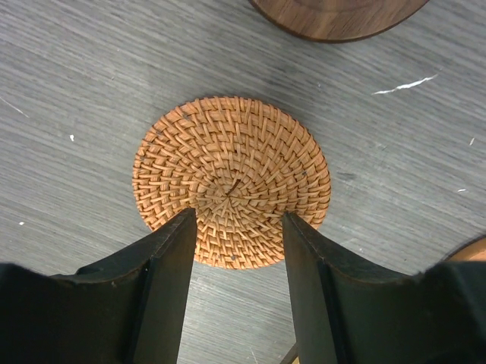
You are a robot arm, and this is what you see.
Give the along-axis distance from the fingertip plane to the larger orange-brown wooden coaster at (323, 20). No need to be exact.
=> 0.04 metres.
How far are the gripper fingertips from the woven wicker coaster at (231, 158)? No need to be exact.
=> 0.03 metres.
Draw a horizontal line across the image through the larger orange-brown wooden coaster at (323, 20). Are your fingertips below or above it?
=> Below.
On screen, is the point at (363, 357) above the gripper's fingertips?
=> No.
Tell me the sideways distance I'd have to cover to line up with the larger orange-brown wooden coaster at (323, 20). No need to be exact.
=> 0.03 metres to the right.
